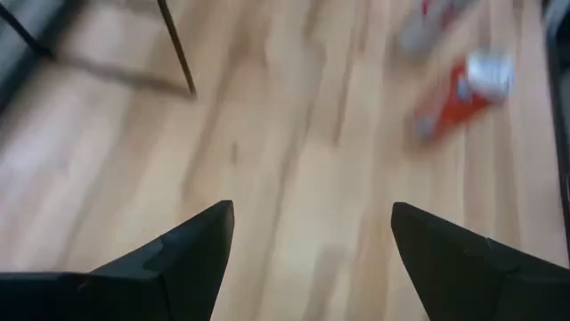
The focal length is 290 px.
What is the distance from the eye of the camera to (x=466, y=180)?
381 millimetres

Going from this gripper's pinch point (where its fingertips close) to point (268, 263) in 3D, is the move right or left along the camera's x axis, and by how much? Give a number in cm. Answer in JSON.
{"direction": "left", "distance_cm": 3.1}

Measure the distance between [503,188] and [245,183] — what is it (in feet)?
1.124

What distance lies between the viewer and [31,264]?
29.3 cm

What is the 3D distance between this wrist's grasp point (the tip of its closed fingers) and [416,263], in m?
0.038

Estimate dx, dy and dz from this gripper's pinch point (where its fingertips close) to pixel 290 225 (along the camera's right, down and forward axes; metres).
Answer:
(-0.006, 0.053, 0.228)

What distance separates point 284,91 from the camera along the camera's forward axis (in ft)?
1.298

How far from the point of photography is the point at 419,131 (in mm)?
382

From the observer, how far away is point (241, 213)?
1.099 ft

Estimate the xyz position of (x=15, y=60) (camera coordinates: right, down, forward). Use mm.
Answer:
(-347, -131, 364)

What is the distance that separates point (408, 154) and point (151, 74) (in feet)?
1.175

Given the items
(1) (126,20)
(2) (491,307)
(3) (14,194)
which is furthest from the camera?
(1) (126,20)

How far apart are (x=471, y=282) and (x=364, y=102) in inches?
14.23

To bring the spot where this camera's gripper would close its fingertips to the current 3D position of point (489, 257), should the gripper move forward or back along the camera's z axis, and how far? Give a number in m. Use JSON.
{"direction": "back", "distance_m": 0.045}

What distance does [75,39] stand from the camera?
38.6 centimetres

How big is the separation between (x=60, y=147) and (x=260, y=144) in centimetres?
23.5

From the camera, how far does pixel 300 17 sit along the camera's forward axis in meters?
0.442

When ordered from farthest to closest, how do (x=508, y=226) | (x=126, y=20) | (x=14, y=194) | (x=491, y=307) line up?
1. (x=126, y=20)
2. (x=508, y=226)
3. (x=14, y=194)
4. (x=491, y=307)

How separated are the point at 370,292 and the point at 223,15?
423mm

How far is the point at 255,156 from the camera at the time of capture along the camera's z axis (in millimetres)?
360

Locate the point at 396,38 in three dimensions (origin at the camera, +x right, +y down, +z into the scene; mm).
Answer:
(171, -194, 448)

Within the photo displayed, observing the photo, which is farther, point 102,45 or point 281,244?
point 102,45

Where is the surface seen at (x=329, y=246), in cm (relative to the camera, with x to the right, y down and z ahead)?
(4.8, 9.7, 33.4)

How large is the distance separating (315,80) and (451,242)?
0.361m

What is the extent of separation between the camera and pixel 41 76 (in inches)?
14.27

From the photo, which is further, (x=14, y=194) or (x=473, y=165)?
(x=473, y=165)

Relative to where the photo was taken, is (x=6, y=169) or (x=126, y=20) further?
(x=126, y=20)
